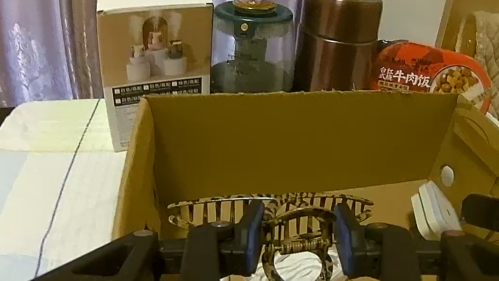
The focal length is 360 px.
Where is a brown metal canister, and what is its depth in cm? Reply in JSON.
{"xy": [340, 17], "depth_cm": 43.5}
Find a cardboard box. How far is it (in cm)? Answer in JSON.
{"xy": [153, 30], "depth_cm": 34.9}
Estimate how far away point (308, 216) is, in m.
0.139
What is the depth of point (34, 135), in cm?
39.5
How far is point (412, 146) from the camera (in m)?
0.394
